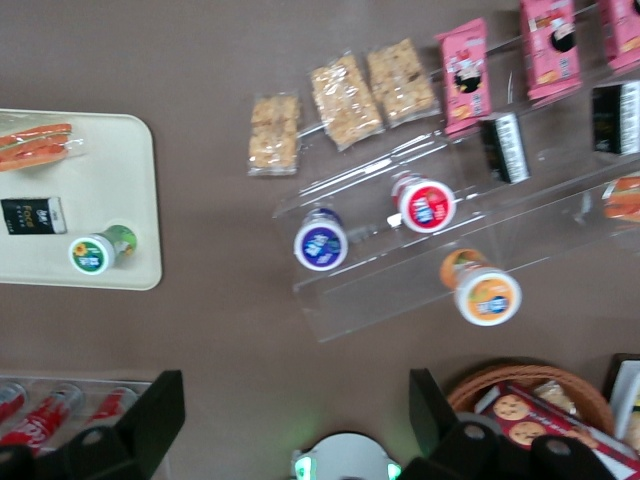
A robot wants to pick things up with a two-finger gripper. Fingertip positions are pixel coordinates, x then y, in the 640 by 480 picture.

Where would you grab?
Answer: [[245, 134], [307, 135]]

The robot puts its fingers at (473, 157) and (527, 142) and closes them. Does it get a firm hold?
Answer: Yes

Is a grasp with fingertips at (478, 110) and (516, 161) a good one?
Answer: No

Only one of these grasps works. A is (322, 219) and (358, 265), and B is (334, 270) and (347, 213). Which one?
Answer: B

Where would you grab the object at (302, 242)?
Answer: [[288, 234], [354, 243]]

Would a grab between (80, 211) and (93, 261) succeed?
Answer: No

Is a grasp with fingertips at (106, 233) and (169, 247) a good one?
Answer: No

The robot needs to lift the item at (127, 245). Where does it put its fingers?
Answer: [[87, 226], [116, 271]]

